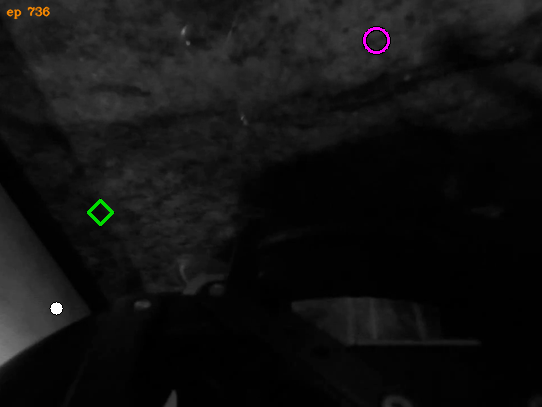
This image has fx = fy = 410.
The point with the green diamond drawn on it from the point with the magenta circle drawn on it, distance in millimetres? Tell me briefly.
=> 141 millimetres or so.
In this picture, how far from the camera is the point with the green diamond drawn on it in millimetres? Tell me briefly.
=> The depth is 196 millimetres.
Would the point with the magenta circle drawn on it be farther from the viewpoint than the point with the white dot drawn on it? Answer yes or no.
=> No.
